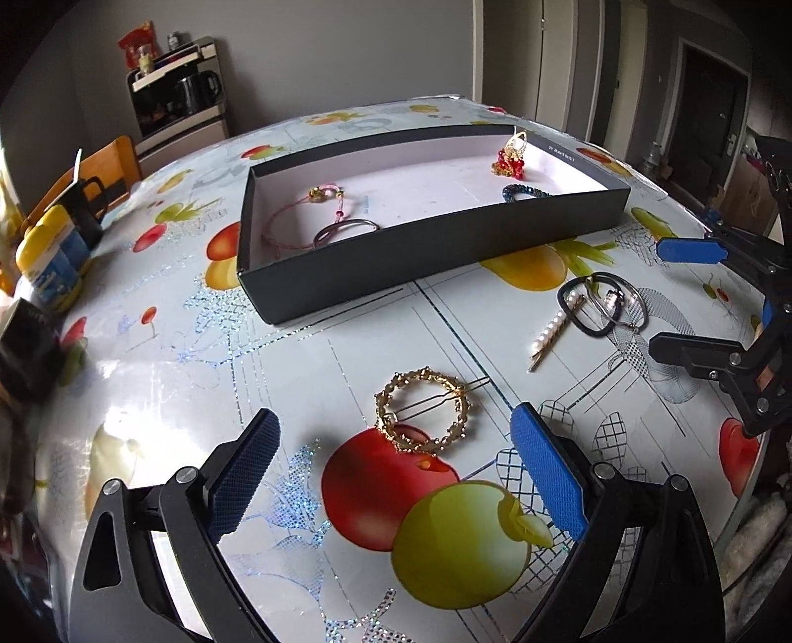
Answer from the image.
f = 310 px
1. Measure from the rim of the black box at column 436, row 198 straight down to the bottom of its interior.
Approx. 0.037 metres
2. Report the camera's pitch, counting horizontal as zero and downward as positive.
Approx. 51°
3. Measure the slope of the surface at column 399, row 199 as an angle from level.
Approx. 0°
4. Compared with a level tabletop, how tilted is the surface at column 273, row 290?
Approx. 87°
